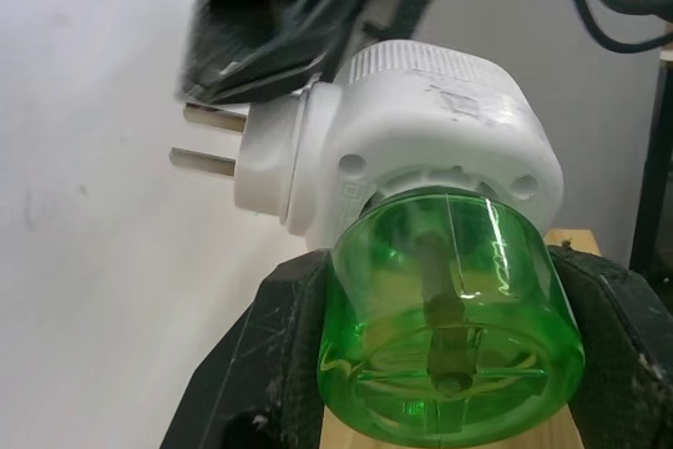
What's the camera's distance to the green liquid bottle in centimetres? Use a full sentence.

The distance between the camera and the green liquid bottle comes out to 7.1 cm.

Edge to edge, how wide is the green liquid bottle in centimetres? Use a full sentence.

A grasp on the green liquid bottle requires a jaw opening of about 4.0 cm.

